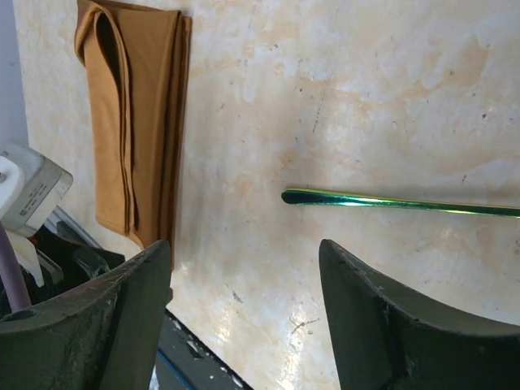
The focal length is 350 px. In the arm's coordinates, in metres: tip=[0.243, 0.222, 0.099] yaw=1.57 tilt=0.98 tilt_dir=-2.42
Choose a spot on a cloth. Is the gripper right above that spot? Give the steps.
Cloth: at (131, 36)
Where the gripper would land: (347, 212)
Offset right in the picture ≈ -0.223 m
Offset up in the picture ≈ 0.132 m
Picture right, in the arm's axes = (cos(yaw), sin(yaw)) = (cos(1.57), sin(1.57)) = (0.001, 1.000)
Picture up, in the arm's axes = (-sin(yaw), cos(yaw)) = (-1.000, 0.001)
Move = offset right × picture right + offset up × picture up = -0.223 × (0.001, 1.000) + 0.132 × (-1.000, 0.001) = (-0.132, -0.223) m
New position = tip + move = (0.243, 0.222) + (-0.132, -0.223) = (0.111, -0.001) m
Distance to move = √((-0.132)² + (-0.223)²) = 0.259 m
Lined up (within 0.02 m)? 0.259 ≥ 0.02, so no
